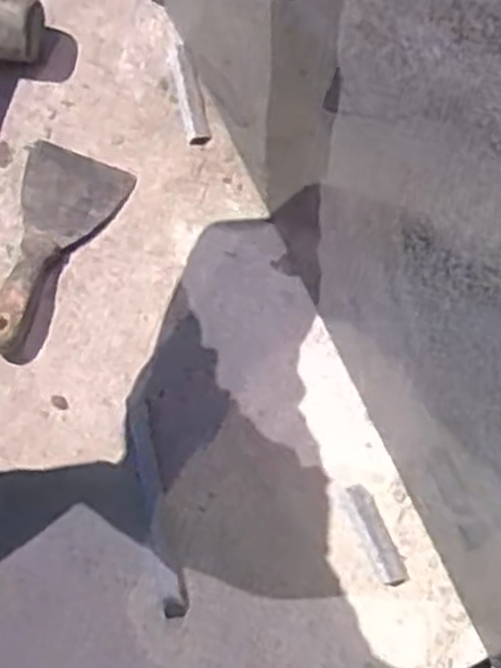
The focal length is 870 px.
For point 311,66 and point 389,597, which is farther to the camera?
point 311,66

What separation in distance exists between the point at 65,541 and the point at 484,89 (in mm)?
486

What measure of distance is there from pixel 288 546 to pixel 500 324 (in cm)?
33.4

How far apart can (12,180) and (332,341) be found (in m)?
0.325

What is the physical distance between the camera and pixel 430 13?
38.8 centimetres

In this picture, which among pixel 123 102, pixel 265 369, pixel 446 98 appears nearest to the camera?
pixel 446 98

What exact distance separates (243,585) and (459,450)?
22.1 centimetres

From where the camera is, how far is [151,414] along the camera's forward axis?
2.391ft

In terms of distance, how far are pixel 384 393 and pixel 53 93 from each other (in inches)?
16.38

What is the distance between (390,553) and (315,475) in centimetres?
8.6

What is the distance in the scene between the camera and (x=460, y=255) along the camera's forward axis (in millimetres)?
453

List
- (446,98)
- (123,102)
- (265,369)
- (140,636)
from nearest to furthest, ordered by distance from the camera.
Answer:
(446,98) < (140,636) < (265,369) < (123,102)

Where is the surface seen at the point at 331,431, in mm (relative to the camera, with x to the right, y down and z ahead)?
(67, 82, 732)

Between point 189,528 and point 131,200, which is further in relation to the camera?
point 131,200

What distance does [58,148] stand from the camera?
799mm

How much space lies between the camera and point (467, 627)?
27.23 inches

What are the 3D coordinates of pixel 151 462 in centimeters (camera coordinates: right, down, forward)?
(-8.2, 10.6, 71.4)

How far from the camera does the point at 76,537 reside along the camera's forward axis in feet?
2.277

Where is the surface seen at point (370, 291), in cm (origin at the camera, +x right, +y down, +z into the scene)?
(8.3, -2.9, 60.3)

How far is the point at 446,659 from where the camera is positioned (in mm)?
683

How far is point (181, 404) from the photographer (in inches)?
28.82

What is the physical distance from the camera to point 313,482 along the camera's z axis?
2.347 ft

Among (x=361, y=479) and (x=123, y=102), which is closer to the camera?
(x=361, y=479)
